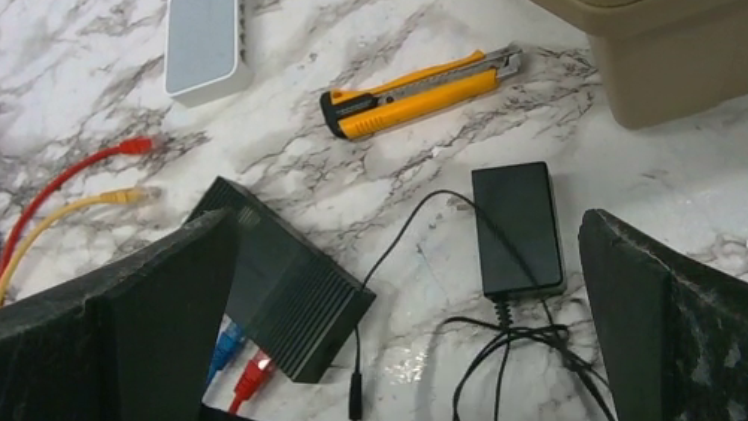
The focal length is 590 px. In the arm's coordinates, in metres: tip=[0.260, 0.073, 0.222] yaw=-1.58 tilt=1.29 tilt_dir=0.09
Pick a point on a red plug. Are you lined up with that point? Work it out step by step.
Red plug: at (260, 369)
Spot straight below the gripper: (545, 319)
Error right in the image ≈ -0.174 m
Error up in the image ≈ -0.023 m
Image right, in the arm's axes = (cos(yaw), sin(yaw)) = (cos(-1.58), sin(-1.58)) = (-0.009, -1.000)
Image up, in the arm's axes = (-sin(yaw), cos(yaw)) = (1.000, -0.009)
Move = error right × image right + error up × image up = -0.174 × (-0.009, -1.000) + (-0.023) × (1.000, -0.009) = (-0.021, 0.174) m
New position = tip + move = (0.260, 0.073) + (-0.021, 0.174) = (0.239, 0.247) m
Distance to move = √((-0.021)² + 0.174²) = 0.175 m
Lined up (within 0.02 m)? 0.175 ≥ 0.02, so no
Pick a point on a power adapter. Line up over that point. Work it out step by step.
Power adapter: at (511, 196)
Spot straight below the gripper: (545, 319)
Error right in the image ≈ -0.008 m
Error up in the image ≈ 0.064 m
Image right, in the arm's axes = (cos(yaw), sin(yaw)) = (cos(-1.58), sin(-1.58)) = (-0.009, -1.000)
Image up, in the arm's axes = (-sin(yaw), cos(yaw)) = (1.000, -0.009)
Move = error right × image right + error up × image up = -0.008 × (-0.009, -1.000) + 0.064 × (1.000, -0.009) = (0.064, 0.007) m
New position = tip + move = (0.260, 0.073) + (0.064, 0.007) = (0.324, 0.080) m
Distance to move = √(0.064² + 0.007²) = 0.064 m
Already lined up (within 0.02 m)? 0.064 ≥ 0.02, so no
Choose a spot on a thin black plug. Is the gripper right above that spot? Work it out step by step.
Thin black plug: at (356, 397)
Spot straight below the gripper: (545, 319)
Error right in the image ≈ -0.115 m
Error up in the image ≈ -0.039 m
Image right, in the arm's axes = (cos(yaw), sin(yaw)) = (cos(-1.58), sin(-1.58)) = (-0.009, -1.000)
Image up, in the arm's axes = (-sin(yaw), cos(yaw)) = (1.000, -0.009)
Move = error right × image right + error up × image up = -0.115 × (-0.009, -1.000) + (-0.039) × (1.000, -0.009) = (-0.038, 0.115) m
New position = tip + move = (0.260, 0.073) + (-0.038, 0.115) = (0.222, 0.188) m
Distance to move = √((-0.038)² + 0.115²) = 0.121 m
Lined up (within 0.02 m)? 0.121 ≥ 0.02, so no
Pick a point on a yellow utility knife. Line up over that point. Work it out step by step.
Yellow utility knife: at (356, 114)
Spot straight below the gripper: (545, 319)
Error right in the image ≈ -0.112 m
Error up in the image ≈ 0.140 m
Image right, in the arm's axes = (cos(yaw), sin(yaw)) = (cos(-1.58), sin(-1.58)) = (-0.009, -1.000)
Image up, in the arm's axes = (-sin(yaw), cos(yaw)) = (1.000, -0.009)
Move = error right × image right + error up × image up = -0.112 × (-0.009, -1.000) + 0.140 × (1.000, -0.009) = (0.141, 0.111) m
New position = tip + move = (0.260, 0.073) + (0.141, 0.111) = (0.401, 0.184) m
Distance to move = √(0.141² + 0.111²) = 0.179 m
Already lined up (within 0.02 m)? 0.179 ≥ 0.02, so no
